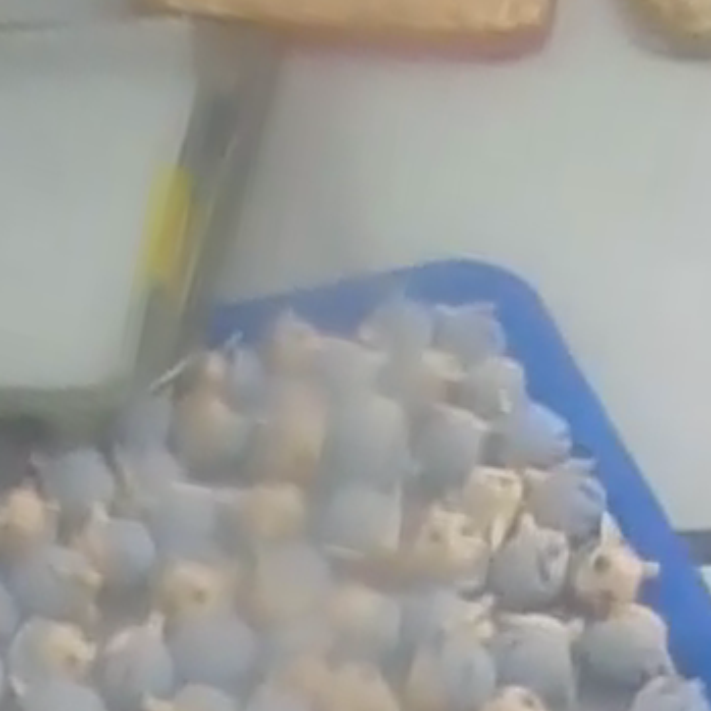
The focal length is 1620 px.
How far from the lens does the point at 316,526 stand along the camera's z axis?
1.728ft

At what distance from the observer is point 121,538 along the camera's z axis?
1.729 feet

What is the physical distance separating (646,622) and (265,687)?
12.0 centimetres

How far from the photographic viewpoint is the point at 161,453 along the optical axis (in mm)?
556

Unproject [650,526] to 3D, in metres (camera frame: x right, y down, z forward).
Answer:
(0.096, 0.056, 0.525)

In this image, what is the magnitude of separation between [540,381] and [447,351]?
0.115 ft

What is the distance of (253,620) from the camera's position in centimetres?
50.2

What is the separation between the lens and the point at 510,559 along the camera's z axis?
0.516 metres

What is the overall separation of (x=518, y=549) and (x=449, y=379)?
0.249ft

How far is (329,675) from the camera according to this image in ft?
1.595

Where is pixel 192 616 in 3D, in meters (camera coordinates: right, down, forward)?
(-0.051, 0.082, 0.503)

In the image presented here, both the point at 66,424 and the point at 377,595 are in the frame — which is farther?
the point at 66,424

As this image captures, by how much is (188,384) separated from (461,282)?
10.9cm

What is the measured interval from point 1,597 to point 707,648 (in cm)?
22.4

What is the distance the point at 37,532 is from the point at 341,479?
0.102 meters

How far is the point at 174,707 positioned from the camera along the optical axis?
0.477 meters

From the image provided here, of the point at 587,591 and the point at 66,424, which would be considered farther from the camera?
the point at 66,424

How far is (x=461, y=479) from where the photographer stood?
53.5cm

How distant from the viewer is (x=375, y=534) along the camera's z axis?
0.524 m

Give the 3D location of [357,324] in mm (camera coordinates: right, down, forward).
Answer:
(1, -11, 593)
